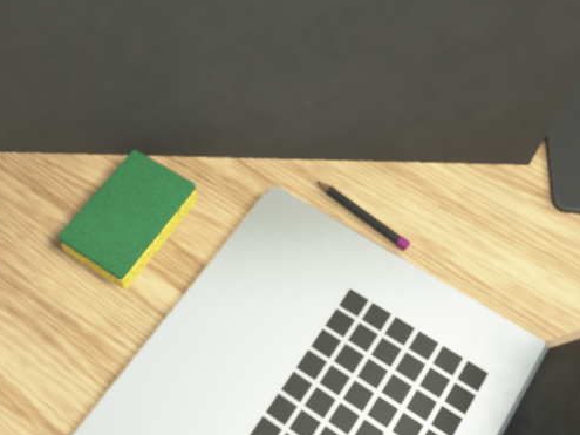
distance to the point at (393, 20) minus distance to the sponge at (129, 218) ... -0.081 m
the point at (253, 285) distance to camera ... 0.554 m
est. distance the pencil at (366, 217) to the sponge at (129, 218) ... 0.184 m
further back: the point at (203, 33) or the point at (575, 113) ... the point at (575, 113)
